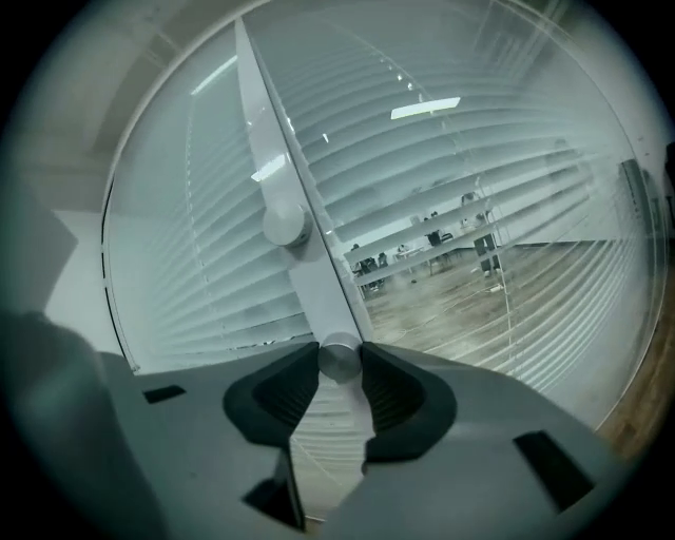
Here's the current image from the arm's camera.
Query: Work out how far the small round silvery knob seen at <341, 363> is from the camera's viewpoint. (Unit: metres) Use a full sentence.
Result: Along the camera's viewing axis, the small round silvery knob seen at <341, 363> is 0.106 metres out.
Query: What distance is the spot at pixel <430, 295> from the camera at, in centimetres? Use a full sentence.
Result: Along the camera's viewing axis, the spot at pixel <430, 295> is 12.1 centimetres out.
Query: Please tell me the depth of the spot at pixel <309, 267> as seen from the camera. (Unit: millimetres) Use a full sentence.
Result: From where the picture was taken, the spot at pixel <309, 267> is about 106 millimetres away.
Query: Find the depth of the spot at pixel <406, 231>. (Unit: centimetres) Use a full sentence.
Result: Measured from the camera, the spot at pixel <406, 231> is 12.2 centimetres away.
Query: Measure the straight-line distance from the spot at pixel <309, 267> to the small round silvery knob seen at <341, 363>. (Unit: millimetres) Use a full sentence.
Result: From the spot at pixel <309, 267> to the small round silvery knob seen at <341, 363> it is 73 millimetres.
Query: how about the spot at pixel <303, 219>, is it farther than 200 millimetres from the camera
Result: No.
